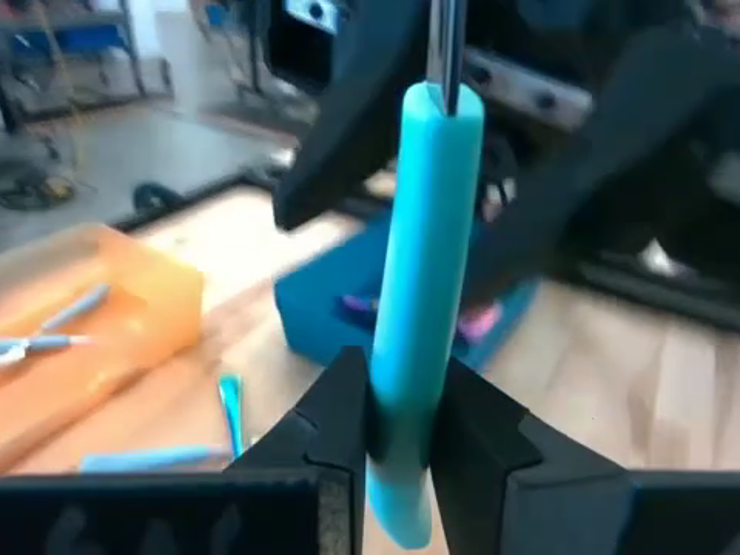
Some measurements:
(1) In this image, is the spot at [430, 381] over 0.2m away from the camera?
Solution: no
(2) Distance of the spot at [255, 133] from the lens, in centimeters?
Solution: 382.0cm
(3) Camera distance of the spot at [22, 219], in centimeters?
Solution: 244.3cm
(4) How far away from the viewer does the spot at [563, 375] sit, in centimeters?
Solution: 46.7cm
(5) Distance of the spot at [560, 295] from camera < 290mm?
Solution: no
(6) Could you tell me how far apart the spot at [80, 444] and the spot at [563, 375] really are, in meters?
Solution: 0.412m
